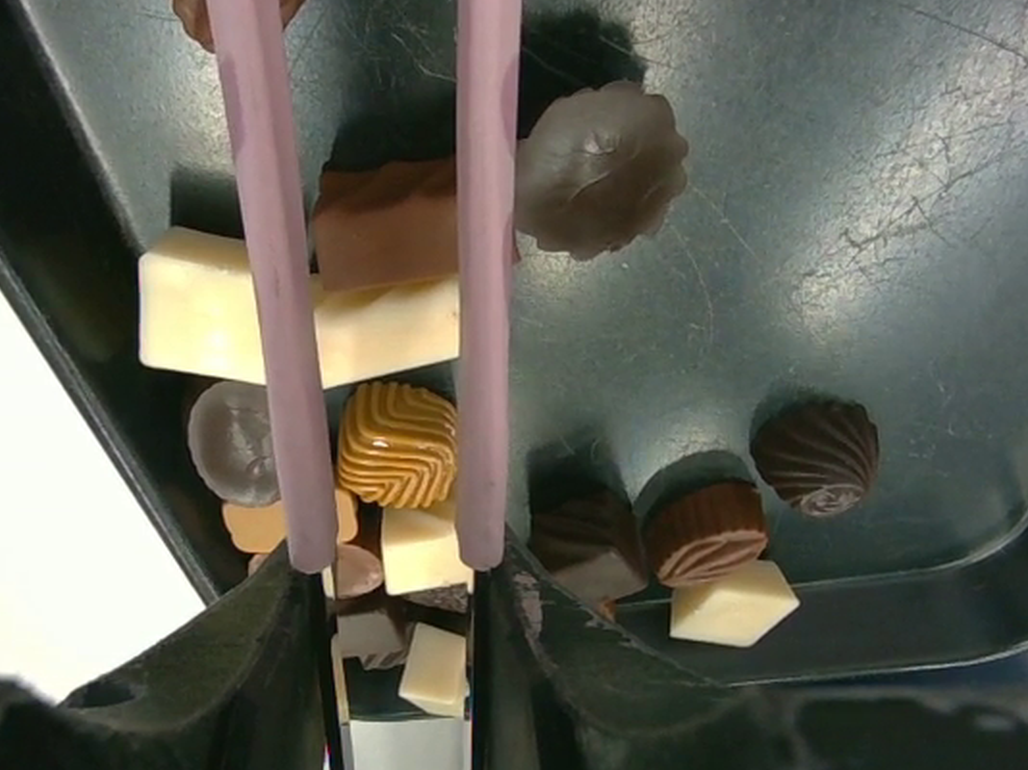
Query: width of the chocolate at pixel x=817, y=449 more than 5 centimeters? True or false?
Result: false
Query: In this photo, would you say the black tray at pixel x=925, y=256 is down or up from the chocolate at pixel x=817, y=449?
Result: up
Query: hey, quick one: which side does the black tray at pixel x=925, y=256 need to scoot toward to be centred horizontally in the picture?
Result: left
